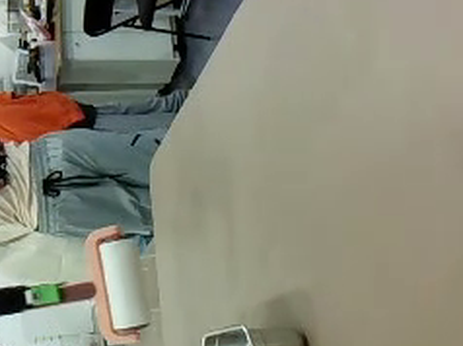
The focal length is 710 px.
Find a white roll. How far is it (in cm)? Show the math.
Position in the image: (119, 255)
Endpoints: (116, 239), (132, 327)
Span in the image = √((132 - 116)² + (327 - 239)²) = 89 px
True span ≈ 10.1 cm
Distance from the camera = focal length × true span / span in the image = 710 × 10.1 / 89 = 80.6 cm
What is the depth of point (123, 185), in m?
1.988
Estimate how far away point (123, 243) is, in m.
0.792
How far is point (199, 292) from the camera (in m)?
0.982
